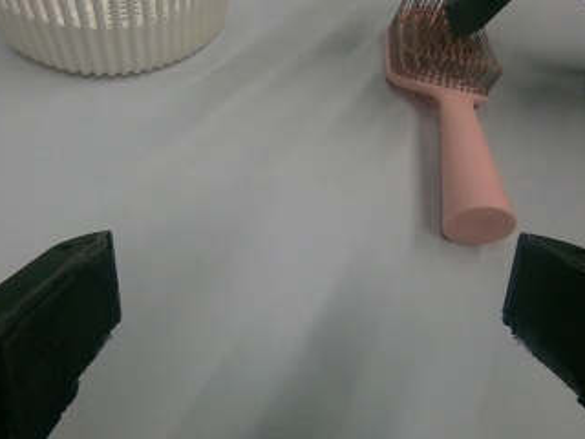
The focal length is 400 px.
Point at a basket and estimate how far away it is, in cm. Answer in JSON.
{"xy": [88, 37], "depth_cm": 20.6}
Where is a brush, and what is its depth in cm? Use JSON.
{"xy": [441, 64], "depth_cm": 25.3}
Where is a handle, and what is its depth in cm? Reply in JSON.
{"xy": [479, 216], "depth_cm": 17.5}
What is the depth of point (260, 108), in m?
0.24
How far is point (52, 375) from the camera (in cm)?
6.5
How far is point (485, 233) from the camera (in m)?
0.18
